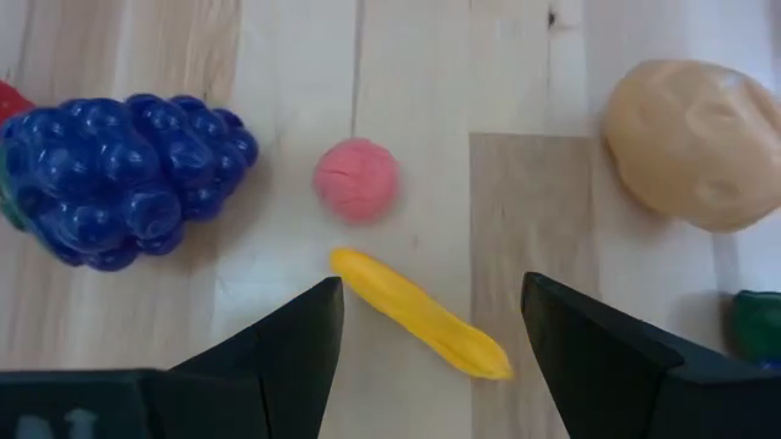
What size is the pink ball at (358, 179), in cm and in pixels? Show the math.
Physical size ≈ 2.7 cm
Endpoints: (327, 152), (390, 207)
Size in pixels = sqrt((390 - 327)^2 + (207 - 152)^2) = 84 px
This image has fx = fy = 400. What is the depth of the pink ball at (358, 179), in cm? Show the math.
Distance from the camera = focal length * physical size / size in pixels = 400 * 2.7 / 84 = 12.9 cm
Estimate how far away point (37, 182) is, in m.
0.093
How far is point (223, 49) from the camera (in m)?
0.147
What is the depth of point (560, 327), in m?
0.085
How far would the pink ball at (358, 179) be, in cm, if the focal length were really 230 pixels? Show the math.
Distance from the camera = focal length * physical size / size in pixels = 230 * 2.7 / 84 = 7.4 cm
